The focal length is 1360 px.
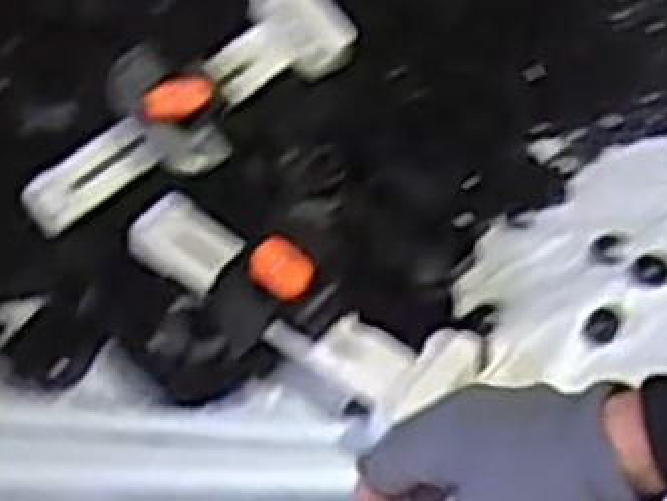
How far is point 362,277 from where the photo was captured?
0.73m

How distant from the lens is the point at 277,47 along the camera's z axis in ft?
2.61

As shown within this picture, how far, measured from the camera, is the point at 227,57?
78.7cm

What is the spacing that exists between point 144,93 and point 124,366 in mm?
149

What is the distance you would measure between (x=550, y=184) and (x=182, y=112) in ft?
0.71

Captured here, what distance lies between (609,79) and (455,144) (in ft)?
0.37

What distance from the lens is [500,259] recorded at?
76.6 centimetres

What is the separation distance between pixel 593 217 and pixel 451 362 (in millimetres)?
158

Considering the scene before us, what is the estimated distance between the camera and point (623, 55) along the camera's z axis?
841 mm

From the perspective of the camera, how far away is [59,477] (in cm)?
69.3

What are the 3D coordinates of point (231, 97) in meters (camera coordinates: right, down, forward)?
(-0.059, -0.088, 0.786)

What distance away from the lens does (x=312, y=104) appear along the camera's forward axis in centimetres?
78.9

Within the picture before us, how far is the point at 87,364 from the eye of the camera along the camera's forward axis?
756mm

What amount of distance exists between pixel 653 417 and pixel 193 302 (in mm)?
308

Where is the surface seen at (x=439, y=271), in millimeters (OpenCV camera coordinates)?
(57, 11, 733)

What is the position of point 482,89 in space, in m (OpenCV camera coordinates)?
(0.089, -0.097, 0.813)

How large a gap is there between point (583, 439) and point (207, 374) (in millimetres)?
282

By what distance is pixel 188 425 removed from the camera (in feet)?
2.35
